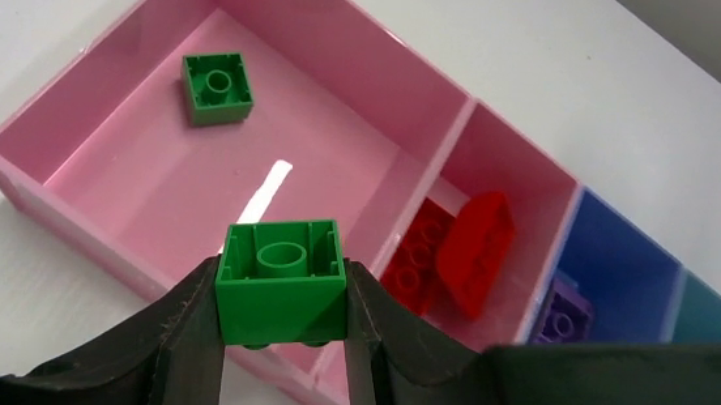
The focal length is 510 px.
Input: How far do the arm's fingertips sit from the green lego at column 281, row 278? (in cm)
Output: The green lego at column 281, row 278 sits 2.5cm from the gripper's fingertips.
